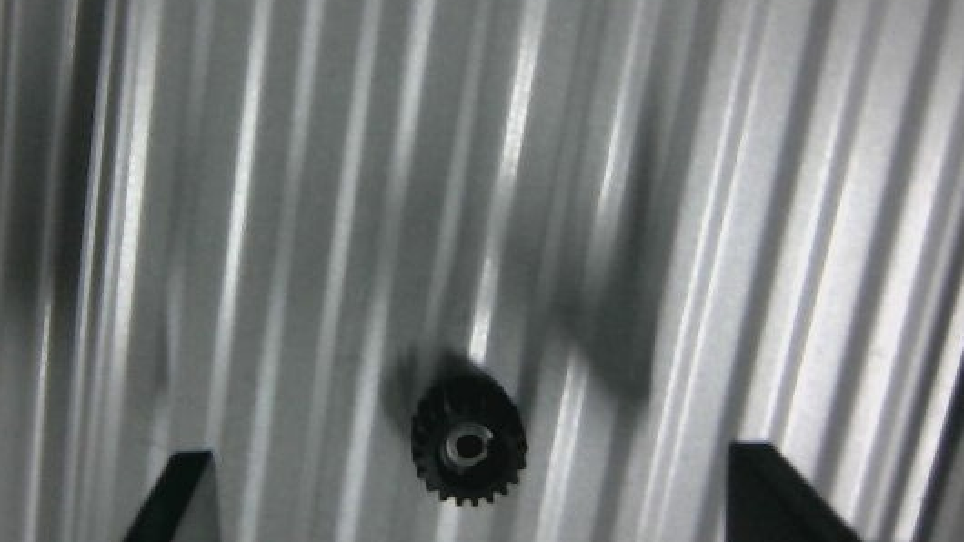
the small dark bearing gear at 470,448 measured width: 2.1cm
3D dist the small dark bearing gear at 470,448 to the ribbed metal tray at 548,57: 7.5cm
